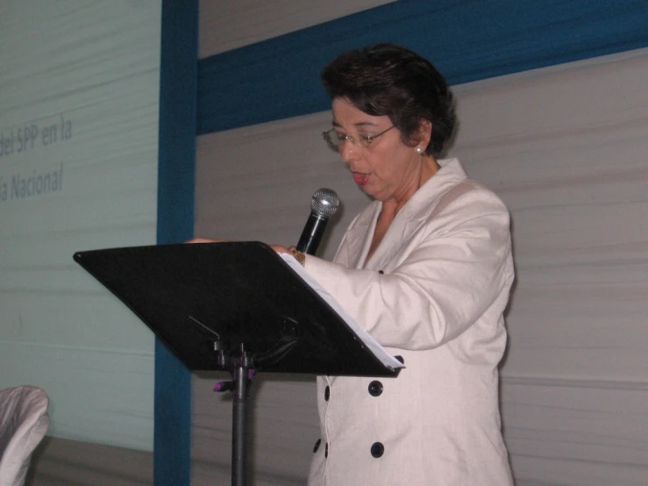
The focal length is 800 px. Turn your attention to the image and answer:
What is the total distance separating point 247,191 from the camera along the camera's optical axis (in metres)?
3.21

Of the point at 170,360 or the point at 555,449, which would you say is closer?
the point at 555,449

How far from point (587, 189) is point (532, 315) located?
39cm

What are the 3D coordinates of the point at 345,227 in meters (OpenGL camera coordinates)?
(0.08, 0.05, -2.84)

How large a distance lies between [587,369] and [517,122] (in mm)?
738

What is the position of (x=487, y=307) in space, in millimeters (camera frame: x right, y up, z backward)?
(316, -125, -1557)

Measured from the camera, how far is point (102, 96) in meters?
3.75

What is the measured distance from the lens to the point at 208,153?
3.38 m

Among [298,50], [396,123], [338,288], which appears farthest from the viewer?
[298,50]

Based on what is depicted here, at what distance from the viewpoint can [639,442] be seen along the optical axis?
204cm

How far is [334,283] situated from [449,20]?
1486 mm

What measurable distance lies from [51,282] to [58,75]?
1011 mm

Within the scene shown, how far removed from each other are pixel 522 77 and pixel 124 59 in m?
2.04

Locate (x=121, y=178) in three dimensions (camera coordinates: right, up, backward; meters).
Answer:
(-0.92, 0.29, -3.65)

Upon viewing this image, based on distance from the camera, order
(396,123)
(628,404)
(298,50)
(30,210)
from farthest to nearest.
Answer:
(30,210)
(298,50)
(628,404)
(396,123)

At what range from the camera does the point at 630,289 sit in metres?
2.10

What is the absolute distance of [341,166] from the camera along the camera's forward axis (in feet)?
9.38

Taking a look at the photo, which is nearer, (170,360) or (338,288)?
(338,288)

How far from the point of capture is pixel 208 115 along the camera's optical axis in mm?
3375

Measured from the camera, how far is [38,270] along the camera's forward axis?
3.89 metres

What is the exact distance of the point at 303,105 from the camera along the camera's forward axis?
2982mm

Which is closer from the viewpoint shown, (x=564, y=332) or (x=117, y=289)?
(x=117, y=289)

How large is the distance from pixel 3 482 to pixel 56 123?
2742mm
